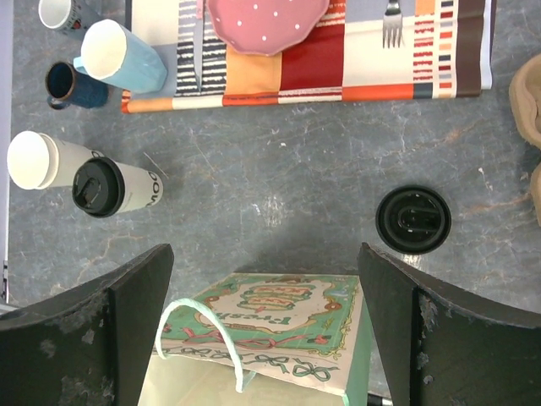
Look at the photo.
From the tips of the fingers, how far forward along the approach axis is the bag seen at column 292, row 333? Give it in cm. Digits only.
2.1
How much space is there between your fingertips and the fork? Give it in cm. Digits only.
44.2
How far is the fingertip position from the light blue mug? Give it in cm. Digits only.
43.9
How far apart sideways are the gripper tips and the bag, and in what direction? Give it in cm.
right: 2.3
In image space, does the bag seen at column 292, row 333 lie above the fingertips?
no
